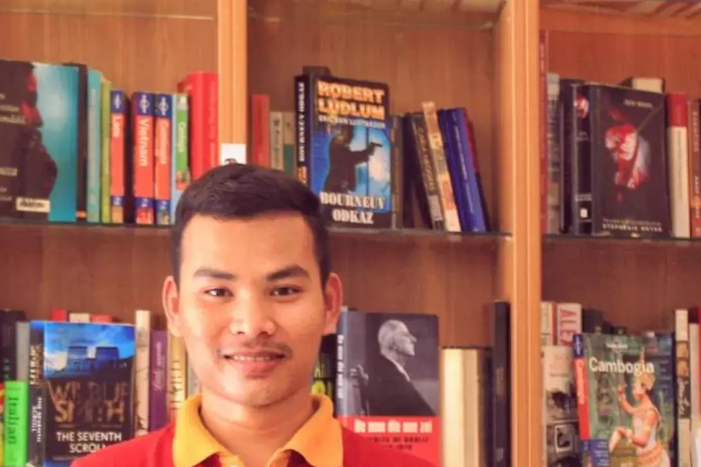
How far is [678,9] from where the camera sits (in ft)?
9.09

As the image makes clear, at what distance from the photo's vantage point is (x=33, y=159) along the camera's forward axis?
95.4 inches

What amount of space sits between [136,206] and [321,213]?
92 cm

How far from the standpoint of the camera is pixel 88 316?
256cm

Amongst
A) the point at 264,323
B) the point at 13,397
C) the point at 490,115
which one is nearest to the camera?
the point at 264,323

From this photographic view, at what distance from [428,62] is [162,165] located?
68cm

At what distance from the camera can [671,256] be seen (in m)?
2.82

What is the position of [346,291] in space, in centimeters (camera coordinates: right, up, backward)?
(-1, -13, -271)

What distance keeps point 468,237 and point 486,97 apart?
1.26ft

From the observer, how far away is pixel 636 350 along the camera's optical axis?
259 centimetres

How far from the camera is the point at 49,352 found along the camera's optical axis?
2.39 meters

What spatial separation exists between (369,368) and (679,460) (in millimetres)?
665

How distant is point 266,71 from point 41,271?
0.65 metres

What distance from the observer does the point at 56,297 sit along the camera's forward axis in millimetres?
2646

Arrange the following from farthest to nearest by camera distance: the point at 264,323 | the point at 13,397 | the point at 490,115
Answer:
the point at 490,115 > the point at 13,397 > the point at 264,323

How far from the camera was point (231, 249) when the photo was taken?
1.52 meters

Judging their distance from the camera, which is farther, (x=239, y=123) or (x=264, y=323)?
(x=239, y=123)

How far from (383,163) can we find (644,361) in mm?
663

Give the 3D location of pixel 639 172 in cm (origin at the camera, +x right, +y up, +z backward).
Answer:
(58, 12, -264)

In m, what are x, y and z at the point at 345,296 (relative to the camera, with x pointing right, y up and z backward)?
(-0.01, -0.14, -2.70)

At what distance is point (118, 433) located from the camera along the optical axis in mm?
2392

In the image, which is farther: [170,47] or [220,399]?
[170,47]

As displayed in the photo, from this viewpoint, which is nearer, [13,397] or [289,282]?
[289,282]
